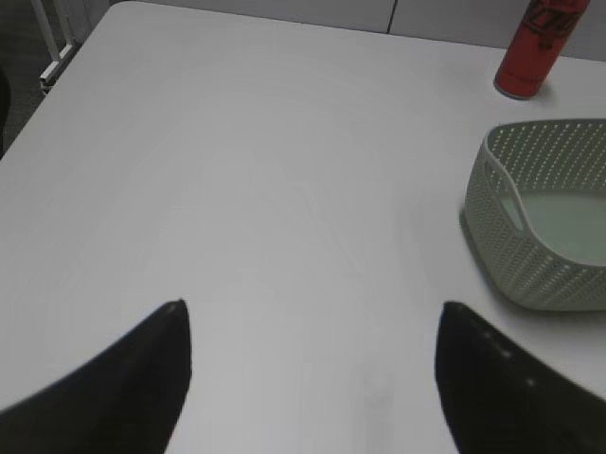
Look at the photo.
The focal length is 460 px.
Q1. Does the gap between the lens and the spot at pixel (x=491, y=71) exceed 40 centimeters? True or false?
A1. true

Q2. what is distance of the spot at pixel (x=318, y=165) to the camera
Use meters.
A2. Looks like 0.464 meters.

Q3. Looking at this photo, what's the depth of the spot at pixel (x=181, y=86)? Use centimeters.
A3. Roughly 54.2 centimeters from the viewpoint.

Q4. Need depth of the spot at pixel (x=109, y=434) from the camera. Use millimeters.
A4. Somewhere near 75 millimeters.

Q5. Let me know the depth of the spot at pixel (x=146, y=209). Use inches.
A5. 16.7 inches.

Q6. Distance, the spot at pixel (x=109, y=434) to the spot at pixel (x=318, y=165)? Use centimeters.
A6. My estimate is 40.0 centimeters.

